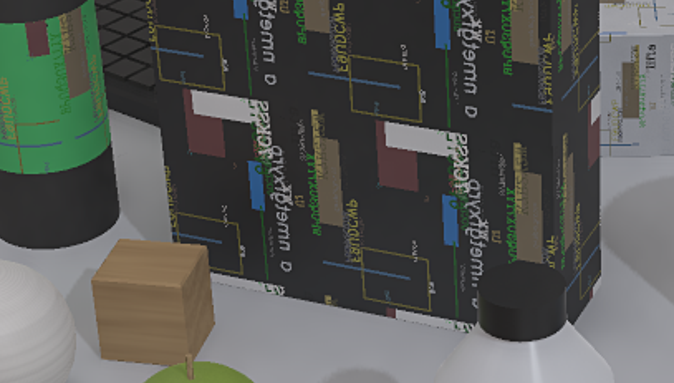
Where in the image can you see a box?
(671, 45)

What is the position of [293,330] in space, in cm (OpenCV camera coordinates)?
(-1.9, 6.0, 95.3)

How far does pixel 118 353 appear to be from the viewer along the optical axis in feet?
3.076

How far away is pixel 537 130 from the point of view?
877 millimetres

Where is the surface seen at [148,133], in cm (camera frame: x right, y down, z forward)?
(-9.6, -3.0, 112.6)

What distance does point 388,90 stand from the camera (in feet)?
2.954

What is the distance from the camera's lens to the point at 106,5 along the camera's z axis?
1.230 m

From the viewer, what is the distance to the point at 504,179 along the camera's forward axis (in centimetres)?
89.6

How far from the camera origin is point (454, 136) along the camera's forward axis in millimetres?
897

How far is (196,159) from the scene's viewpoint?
963 millimetres

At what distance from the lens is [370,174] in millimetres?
925
